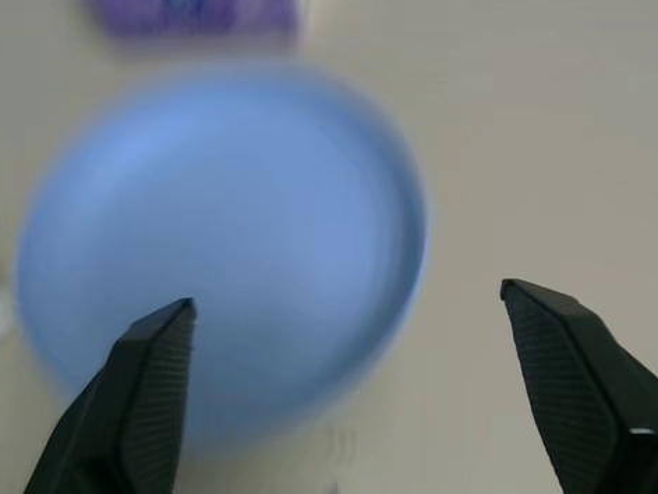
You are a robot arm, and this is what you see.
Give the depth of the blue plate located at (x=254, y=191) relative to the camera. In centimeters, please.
28.9cm

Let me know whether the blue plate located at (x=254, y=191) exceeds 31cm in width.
Nope

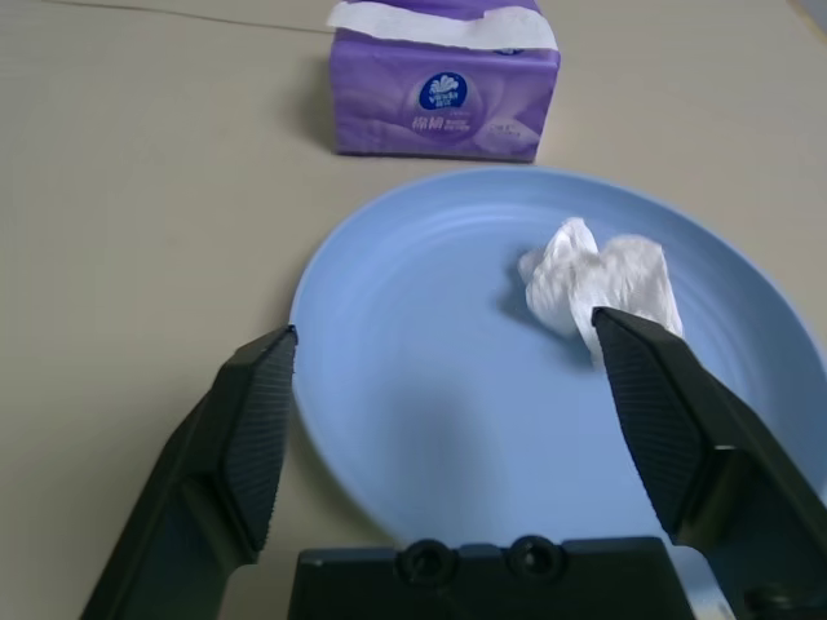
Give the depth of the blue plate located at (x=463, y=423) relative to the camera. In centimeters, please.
19.5cm

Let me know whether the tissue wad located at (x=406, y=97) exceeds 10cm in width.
Nope

